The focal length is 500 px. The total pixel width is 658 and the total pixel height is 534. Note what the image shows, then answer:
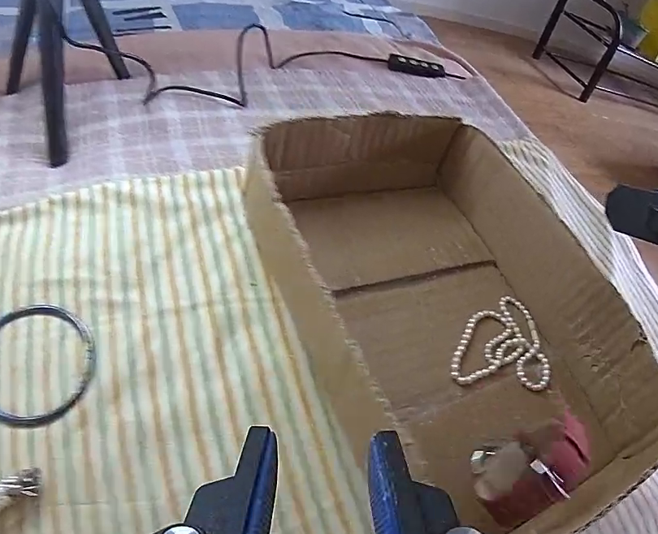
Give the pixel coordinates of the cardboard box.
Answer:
(286,260)

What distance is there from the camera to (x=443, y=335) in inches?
11.37

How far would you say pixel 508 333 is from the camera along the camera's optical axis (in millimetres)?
299

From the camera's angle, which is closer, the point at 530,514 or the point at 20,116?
the point at 530,514

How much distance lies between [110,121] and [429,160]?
25.1 cm

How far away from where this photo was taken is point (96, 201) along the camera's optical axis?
297 millimetres

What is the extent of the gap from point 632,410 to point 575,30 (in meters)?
2.249

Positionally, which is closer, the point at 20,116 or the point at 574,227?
the point at 20,116

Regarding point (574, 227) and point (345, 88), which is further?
point (345, 88)

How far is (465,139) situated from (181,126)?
21.8cm

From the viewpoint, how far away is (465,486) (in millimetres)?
225

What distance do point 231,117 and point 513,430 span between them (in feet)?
1.046

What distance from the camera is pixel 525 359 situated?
0.941 feet

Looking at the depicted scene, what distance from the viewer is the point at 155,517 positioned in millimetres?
189

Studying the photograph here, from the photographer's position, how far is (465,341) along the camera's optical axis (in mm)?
287

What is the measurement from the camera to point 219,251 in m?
0.295

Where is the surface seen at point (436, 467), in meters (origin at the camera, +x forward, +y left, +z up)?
(0.230, -0.054, -0.098)

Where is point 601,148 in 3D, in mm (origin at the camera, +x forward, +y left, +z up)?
(1387, -856, 393)
